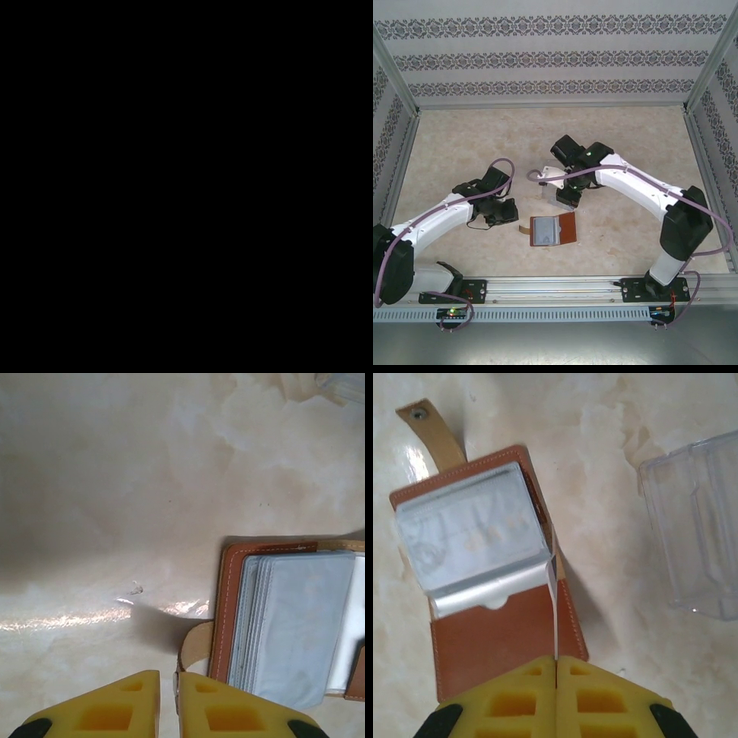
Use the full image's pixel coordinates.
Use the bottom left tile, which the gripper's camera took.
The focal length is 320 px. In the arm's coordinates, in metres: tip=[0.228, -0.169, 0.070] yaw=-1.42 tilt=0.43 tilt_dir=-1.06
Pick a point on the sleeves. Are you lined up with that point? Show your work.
Sleeves: pixel (294, 625)
Going straight down, the gripper lands at: (119, 609)
Gap right in the image ≈ 0.091 m
Gap up in the image ≈ -0.018 m
Image right, in the arm's axes = (cos(yaw), sin(yaw)) = (cos(-1.42), sin(-1.42)) = (0.150, -0.989)
Image up, in the arm's axes = (-sin(yaw), cos(yaw)) = (0.989, 0.150)
Move = gap right × image right + gap up × image up = 0.091 × (0.150, -0.989) + (-0.018) × (0.989, 0.150) = (-0.004, -0.093) m
New position = tip + move = (0.228, -0.169) + (-0.004, -0.093) = (0.224, -0.262) m
Distance to move = √((-0.004)² + (-0.093)²) = 0.093 m
Lined up (within 0.02 m)? 0.093 ≥ 0.02, so no
